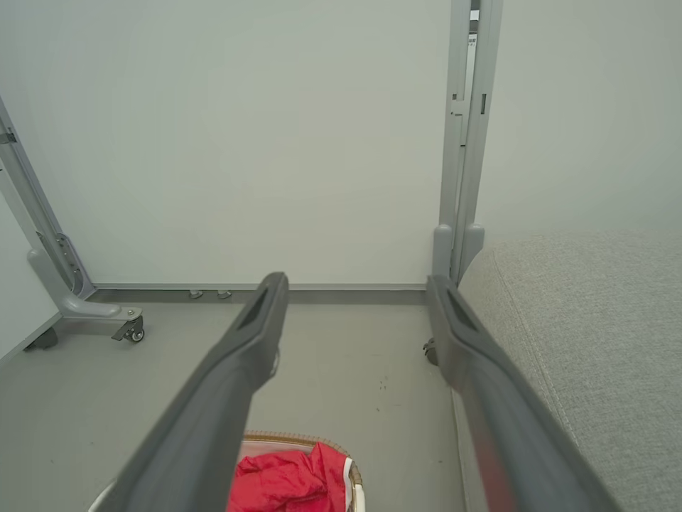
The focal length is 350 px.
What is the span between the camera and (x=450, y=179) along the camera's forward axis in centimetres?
72.3

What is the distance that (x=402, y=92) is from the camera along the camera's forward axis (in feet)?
2.136

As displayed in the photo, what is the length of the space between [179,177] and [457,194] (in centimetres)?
61.6

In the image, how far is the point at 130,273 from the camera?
0.941m

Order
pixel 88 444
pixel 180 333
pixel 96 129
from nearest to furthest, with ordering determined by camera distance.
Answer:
pixel 88 444 < pixel 96 129 < pixel 180 333

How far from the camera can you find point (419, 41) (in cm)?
60.8

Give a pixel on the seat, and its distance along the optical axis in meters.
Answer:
(636, 341), 0.284 meters

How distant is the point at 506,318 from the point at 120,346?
2.898ft

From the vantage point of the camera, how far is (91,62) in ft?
2.234

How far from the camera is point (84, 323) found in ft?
3.066

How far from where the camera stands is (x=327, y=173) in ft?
2.438

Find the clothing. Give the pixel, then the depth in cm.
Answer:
[287,479], 41.2 cm

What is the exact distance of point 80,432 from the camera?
0.658 meters

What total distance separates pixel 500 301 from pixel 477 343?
354mm

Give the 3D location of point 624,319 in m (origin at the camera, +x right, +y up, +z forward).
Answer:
(0.255, -0.057, 0.307)

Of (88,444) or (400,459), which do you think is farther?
(88,444)

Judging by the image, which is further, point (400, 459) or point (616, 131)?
point (616, 131)

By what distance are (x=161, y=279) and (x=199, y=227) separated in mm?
212

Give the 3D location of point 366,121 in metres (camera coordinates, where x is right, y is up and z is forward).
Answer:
(0.052, 0.264, 0.683)
